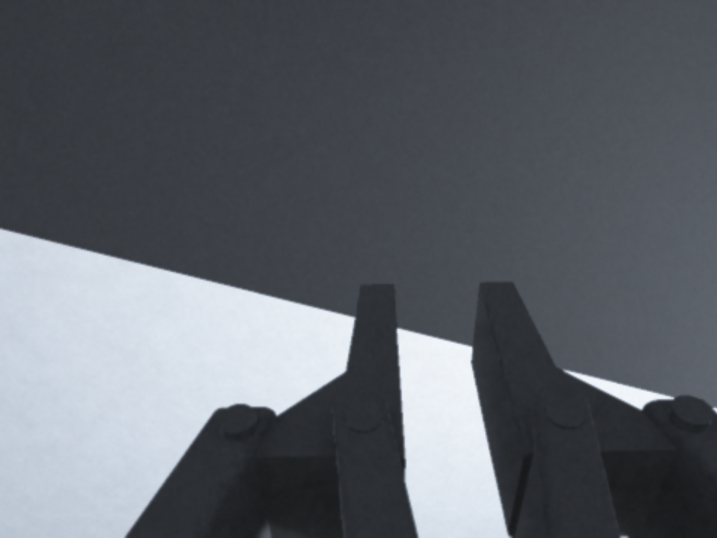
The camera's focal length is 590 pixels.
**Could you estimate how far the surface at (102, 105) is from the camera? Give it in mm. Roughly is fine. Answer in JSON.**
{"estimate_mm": 360}

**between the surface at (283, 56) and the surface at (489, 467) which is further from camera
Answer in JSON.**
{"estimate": "surface at (489, 467)"}

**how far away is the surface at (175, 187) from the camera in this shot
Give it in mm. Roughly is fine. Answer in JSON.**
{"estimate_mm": 393}

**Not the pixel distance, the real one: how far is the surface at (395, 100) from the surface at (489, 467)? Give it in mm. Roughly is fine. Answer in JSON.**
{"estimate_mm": 1639}

